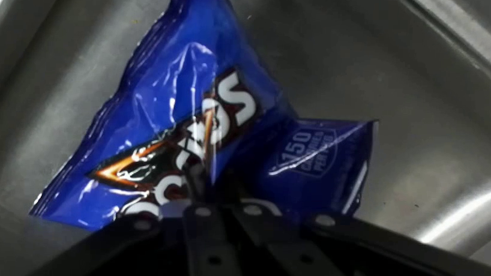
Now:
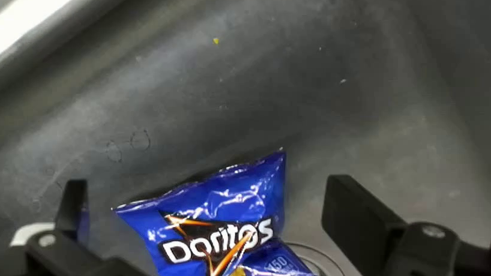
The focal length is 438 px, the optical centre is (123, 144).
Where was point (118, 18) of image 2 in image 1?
[52, 31]
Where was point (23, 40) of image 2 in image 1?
out of view
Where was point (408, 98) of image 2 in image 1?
[309, 12]
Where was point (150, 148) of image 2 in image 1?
hidden
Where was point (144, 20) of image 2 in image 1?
[73, 25]
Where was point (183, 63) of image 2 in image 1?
[117, 48]
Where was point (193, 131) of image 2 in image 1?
hidden
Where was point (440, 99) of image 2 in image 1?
[335, 4]
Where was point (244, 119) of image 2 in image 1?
hidden
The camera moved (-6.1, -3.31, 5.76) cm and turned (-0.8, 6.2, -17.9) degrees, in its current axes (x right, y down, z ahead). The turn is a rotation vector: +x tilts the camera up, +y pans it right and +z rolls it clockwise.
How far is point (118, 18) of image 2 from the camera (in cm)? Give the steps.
In image 1: (52, 31)
Lens distortion: small
With the camera's turn undone = (52, 31) rotated by (0.8, -6.2, 17.9) degrees = (43, -2)
Disparity in x = 43 - 118 = -75 px
Pixels from centre = 43 - 123 = -80 px
Depth = (focal length * move right - pixels from centre * move ahead) / disparity = (438 * (-6.1) - (-80) * 5.76) / (-75) = (-2671.8 - (-460.8)) / (-75) = -2211 / (-75) = 29.5 cm
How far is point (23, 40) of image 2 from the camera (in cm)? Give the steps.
In image 1: out of view, so can't triangulate
Estimated depth: about 19.6 cm
